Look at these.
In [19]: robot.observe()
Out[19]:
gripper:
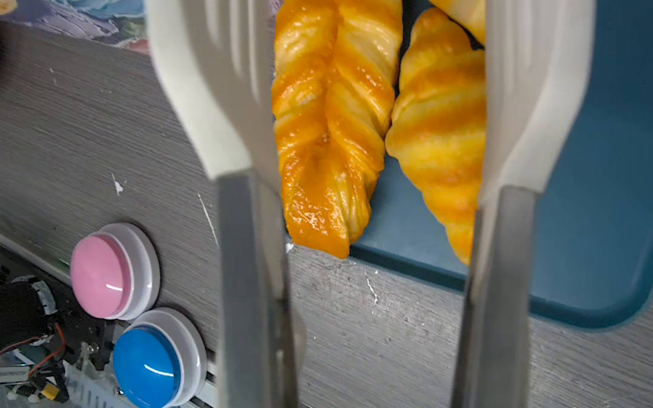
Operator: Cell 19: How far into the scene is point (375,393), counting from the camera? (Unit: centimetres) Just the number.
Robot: 31.0
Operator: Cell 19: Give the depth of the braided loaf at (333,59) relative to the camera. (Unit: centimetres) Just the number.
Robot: 26.8
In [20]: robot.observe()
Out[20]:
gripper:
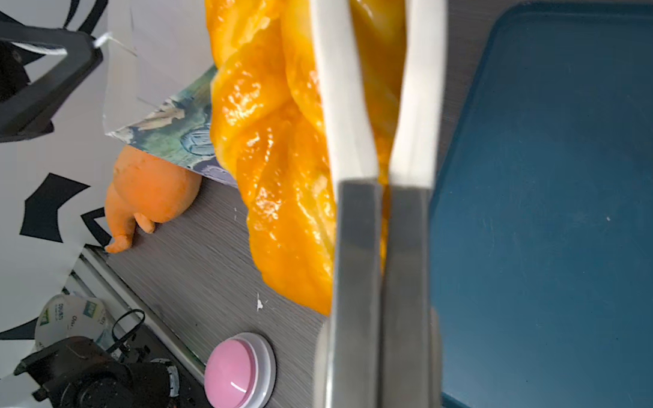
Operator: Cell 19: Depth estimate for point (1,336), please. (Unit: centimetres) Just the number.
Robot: 40.7
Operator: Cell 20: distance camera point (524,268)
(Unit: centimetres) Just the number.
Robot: 33.6
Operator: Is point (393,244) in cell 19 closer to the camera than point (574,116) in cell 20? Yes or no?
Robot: yes
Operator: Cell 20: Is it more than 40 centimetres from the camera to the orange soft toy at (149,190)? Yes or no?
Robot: yes
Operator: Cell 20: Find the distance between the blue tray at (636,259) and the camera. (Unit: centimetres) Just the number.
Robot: 29.2
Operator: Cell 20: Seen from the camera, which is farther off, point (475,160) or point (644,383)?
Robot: point (475,160)
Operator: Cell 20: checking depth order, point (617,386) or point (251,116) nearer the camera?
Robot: point (251,116)
